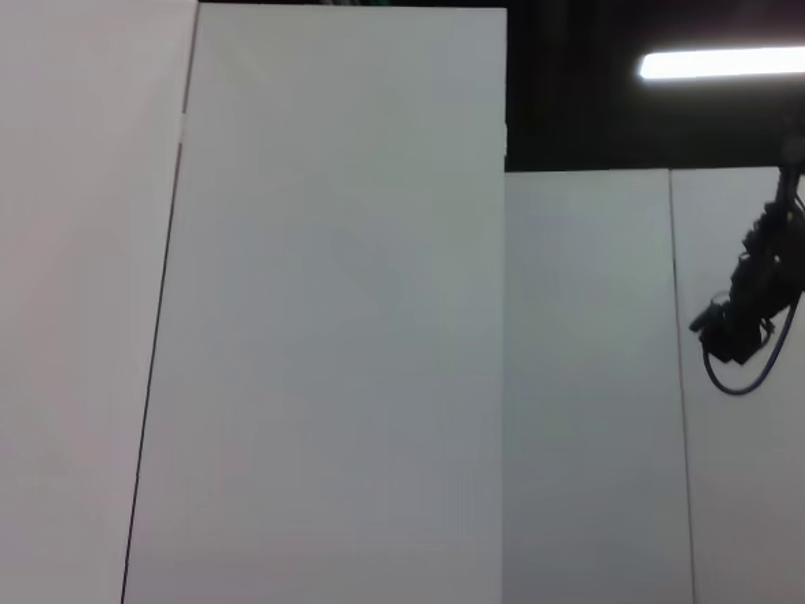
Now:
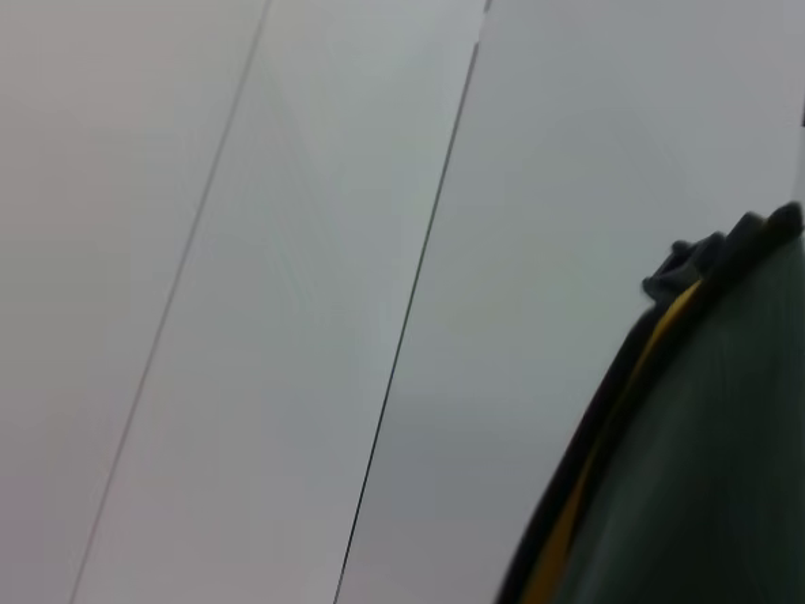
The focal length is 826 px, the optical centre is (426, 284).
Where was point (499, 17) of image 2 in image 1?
[200, 115]
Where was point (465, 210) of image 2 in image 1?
[191, 327]
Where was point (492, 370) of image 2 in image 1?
[242, 497]
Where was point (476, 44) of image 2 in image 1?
[179, 146]
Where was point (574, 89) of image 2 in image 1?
[288, 188]
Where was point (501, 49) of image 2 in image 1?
[206, 150]
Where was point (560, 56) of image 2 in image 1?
[269, 155]
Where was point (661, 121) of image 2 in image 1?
[376, 216]
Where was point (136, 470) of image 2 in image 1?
out of view
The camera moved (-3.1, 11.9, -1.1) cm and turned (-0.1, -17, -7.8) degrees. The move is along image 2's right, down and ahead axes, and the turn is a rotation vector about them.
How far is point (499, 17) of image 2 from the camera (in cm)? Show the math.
Match in image 1: (200, 115)
Lens distortion: small
Without the rotation = (200, 115) rotated by (0.1, 17, 7.8) degrees = (474, 107)
Shift in y = 107 - 17 = 90 px
Pixels from centre = 107 - 284 = -177 px
Depth = (focal length * move down - pixels from centre * move ahead) / shift = (826 * 11.9 - (-177) * (-1.1)) / 90 = (9829.4 - 194.7) / 90 = 9634.7 / 90 = 107.1 cm
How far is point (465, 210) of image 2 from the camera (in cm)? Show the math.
Match in image 1: (191, 327)
Lens distortion: small
Without the rotation = (191, 327) rotated by (0.1, 17, 7.8) degrees = (438, 309)
Shift in y = 309 - 210 = 99 px
Pixels from centre = 309 - 284 = 25 px
Depth = (focal length * move down - pixels from centre * move ahead) / shift = (826 * 11.9 - 25 * (-1.1)) / 99 = (9829.4 - (-27.5)) / 99 = 9856.9 / 99 = 99.6 cm
